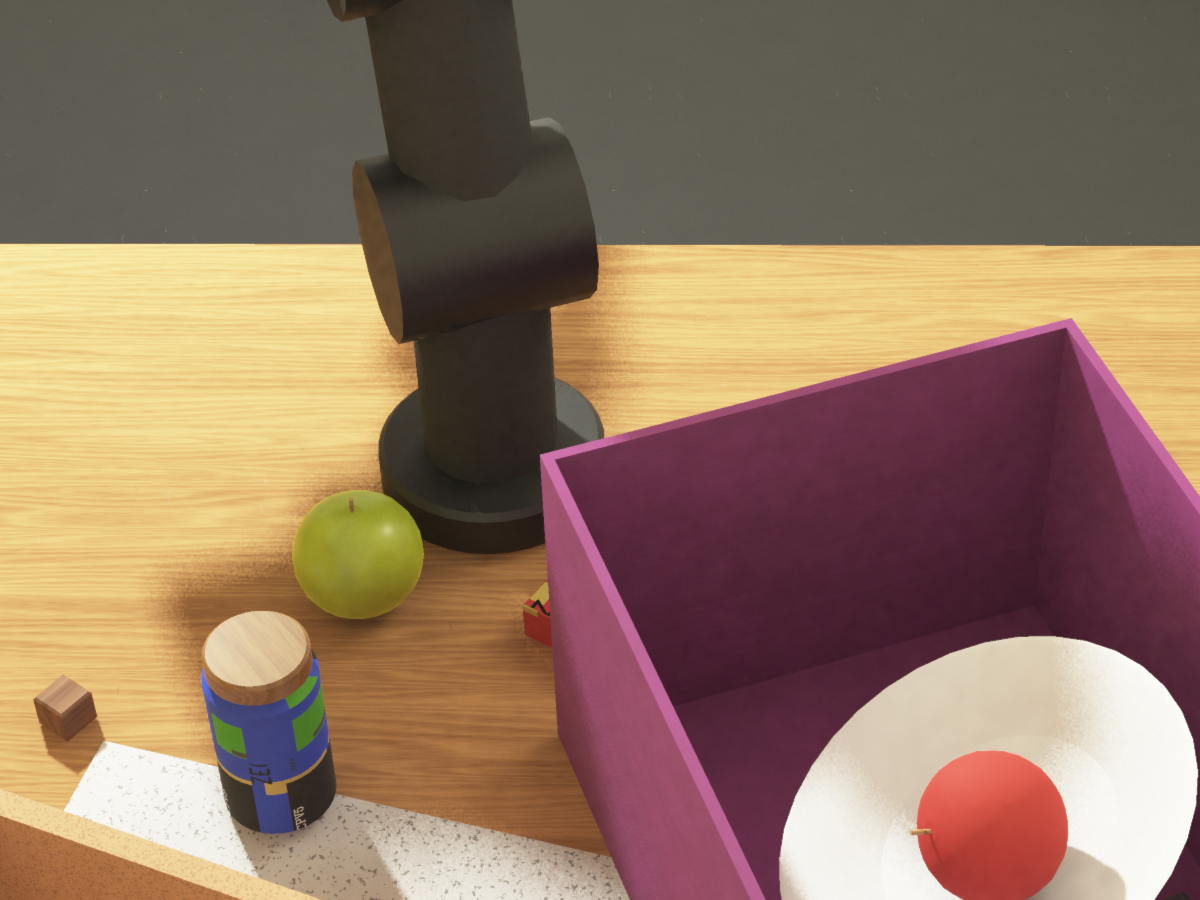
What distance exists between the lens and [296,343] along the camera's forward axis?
1.811 m

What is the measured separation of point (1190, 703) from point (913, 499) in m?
0.191

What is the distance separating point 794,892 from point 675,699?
0.802 ft

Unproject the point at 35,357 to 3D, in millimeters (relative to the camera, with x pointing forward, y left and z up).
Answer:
(1809, 372, 61)

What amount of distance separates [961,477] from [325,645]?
38.8cm

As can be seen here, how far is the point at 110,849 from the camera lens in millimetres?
1294

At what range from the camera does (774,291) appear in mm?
1833

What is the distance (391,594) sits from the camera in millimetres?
1596

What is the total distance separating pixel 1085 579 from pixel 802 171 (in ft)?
5.709

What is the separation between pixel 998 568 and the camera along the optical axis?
158.1cm

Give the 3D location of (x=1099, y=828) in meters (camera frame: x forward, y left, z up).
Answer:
(1.295, -0.236, -0.179)

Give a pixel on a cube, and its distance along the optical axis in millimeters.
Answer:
(65, 707), 1555 millimeters

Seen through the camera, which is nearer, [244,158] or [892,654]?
[892,654]

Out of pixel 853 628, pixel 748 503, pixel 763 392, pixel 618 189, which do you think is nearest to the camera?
pixel 748 503

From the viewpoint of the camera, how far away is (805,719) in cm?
155.7

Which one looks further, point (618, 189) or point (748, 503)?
point (618, 189)

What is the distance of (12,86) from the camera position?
3.394m

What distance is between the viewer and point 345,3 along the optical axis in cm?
145.6
